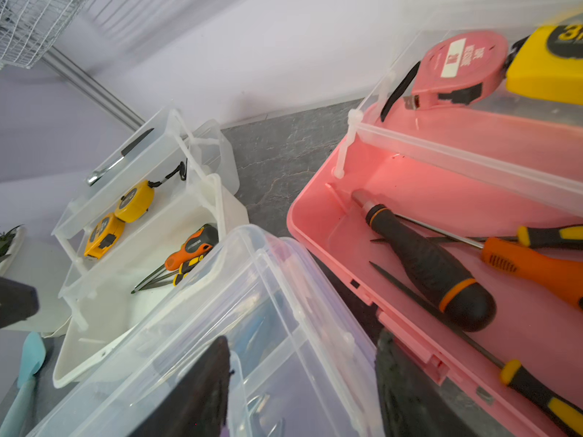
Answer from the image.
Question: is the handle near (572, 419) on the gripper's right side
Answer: yes

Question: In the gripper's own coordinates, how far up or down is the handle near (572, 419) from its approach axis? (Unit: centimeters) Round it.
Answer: down: 6 centimeters

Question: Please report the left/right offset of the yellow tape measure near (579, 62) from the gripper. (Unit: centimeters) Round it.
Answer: right: 15 centimeters

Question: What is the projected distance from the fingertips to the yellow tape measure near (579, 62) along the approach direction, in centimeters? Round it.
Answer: 9 centimeters

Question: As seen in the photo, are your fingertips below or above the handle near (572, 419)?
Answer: above

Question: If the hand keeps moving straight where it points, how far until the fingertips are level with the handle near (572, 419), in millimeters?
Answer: 10 millimeters

